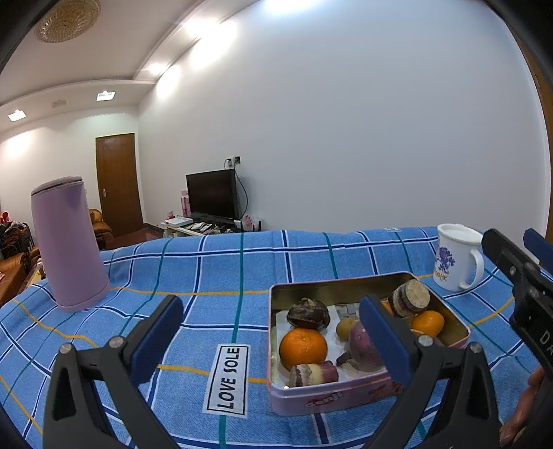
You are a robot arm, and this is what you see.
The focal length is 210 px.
In this image, the depth of the purple turnip-like root near (x=361, y=345) is roughly 15.8 centimeters.
Measured from the camera, the closer of the dark brown fruit near (x=309, y=313) and the blue plaid cloth near (x=214, y=276) is the dark brown fruit.
The camera is separated from the smaller orange near (x=428, y=324) by 16.9 centimeters.
